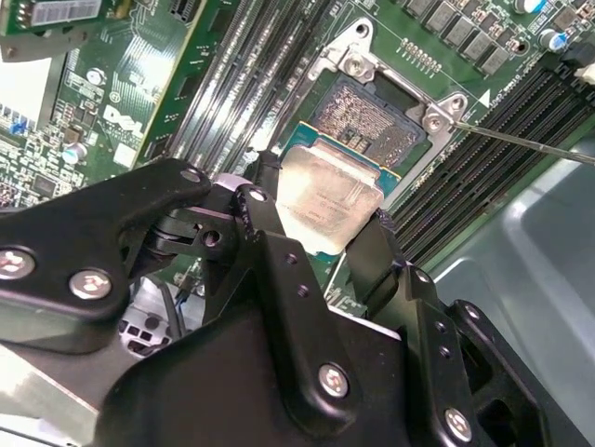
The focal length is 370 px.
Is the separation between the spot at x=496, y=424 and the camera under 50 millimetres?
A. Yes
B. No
B. No
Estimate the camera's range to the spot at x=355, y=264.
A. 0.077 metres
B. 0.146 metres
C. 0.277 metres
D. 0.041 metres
B. 0.146 metres
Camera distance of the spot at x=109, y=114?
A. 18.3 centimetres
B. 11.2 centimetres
A. 18.3 centimetres
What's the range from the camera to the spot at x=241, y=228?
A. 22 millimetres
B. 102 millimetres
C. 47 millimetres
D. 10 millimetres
B. 102 millimetres
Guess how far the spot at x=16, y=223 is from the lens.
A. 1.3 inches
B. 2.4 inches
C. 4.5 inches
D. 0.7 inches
B. 2.4 inches
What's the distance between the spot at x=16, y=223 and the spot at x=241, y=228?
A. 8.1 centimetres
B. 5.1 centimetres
B. 5.1 centimetres
